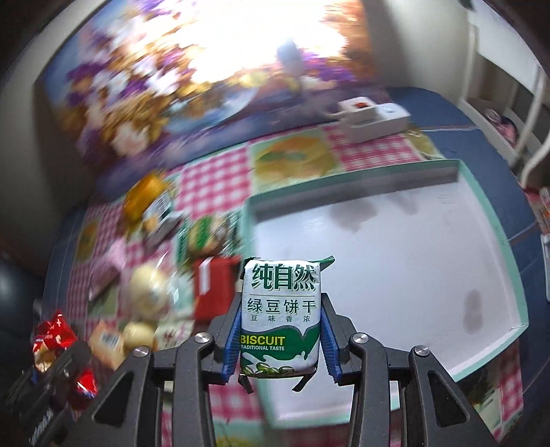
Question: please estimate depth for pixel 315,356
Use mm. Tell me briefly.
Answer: Looks like 92 millimetres.

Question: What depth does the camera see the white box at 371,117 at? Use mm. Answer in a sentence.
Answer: I'd estimate 243 millimetres.

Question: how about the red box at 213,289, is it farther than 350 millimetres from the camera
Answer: No

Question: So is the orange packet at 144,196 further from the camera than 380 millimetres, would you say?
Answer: No

